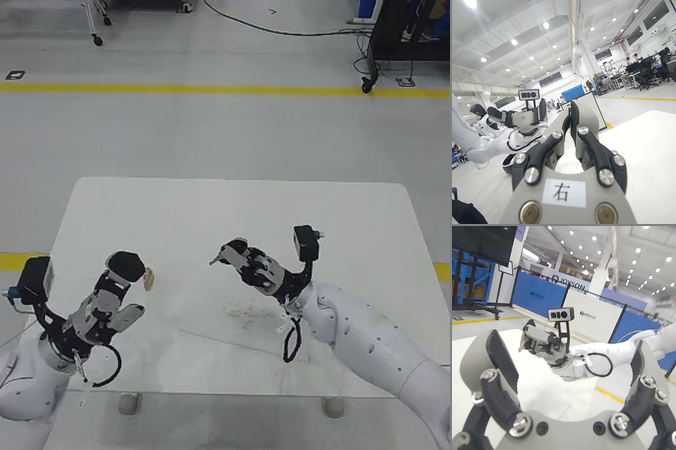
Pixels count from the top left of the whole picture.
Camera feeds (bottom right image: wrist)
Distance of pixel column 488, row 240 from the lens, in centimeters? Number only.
218.2
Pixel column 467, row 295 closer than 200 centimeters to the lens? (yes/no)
no
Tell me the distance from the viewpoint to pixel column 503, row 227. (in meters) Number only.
2.276
